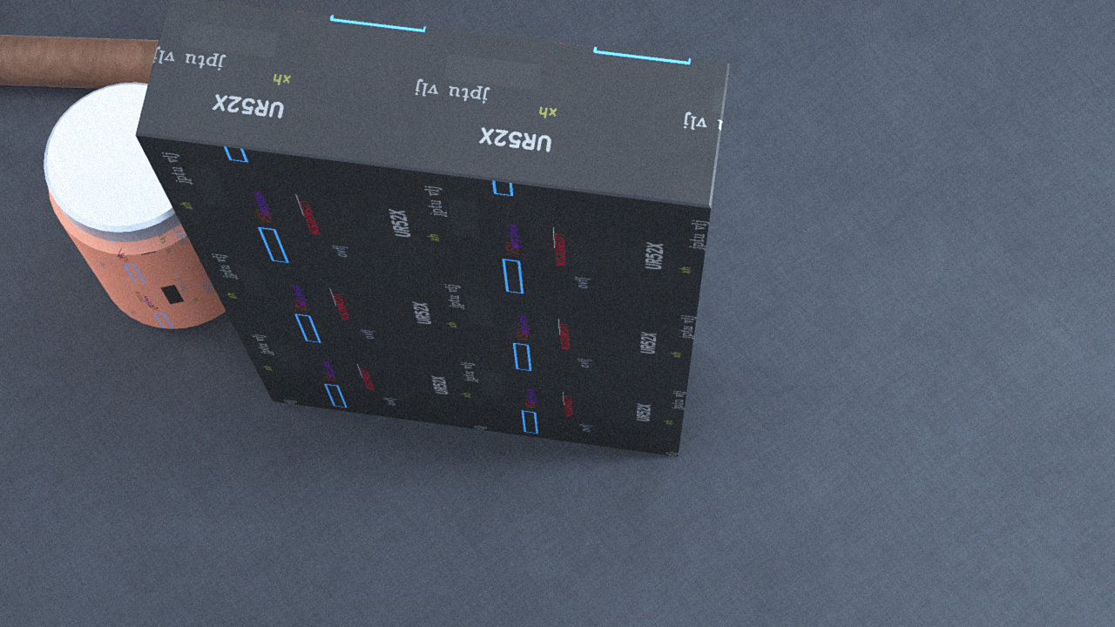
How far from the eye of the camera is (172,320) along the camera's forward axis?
35.86 inches

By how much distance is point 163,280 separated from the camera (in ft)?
2.840

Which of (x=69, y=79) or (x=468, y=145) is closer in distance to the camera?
(x=468, y=145)

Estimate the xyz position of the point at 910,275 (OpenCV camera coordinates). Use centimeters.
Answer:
(17.0, -1.8, 93.0)

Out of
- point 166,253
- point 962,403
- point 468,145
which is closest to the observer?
point 468,145

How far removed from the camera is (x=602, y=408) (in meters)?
0.848

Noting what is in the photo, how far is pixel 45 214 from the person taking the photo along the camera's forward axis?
0.951m

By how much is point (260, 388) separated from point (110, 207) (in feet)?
0.441

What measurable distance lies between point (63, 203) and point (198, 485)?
15.5 cm

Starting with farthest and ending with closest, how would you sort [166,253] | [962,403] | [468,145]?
1. [962,403]
2. [166,253]
3. [468,145]

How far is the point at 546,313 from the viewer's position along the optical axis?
0.746 metres

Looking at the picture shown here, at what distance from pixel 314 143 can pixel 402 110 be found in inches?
1.23

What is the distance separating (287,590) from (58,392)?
14.9 cm

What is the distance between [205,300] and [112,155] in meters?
0.098

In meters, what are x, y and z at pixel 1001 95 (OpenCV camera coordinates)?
(0.221, -0.108, 0.962)

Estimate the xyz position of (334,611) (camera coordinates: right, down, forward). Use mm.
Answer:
(-101, 135, 878)

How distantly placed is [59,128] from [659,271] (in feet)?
0.977

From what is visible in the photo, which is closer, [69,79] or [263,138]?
[263,138]

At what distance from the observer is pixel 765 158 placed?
3.127ft

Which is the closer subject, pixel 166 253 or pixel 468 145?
pixel 468 145

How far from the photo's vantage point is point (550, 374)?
814mm

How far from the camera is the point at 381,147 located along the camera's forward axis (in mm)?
640

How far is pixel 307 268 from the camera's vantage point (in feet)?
2.423
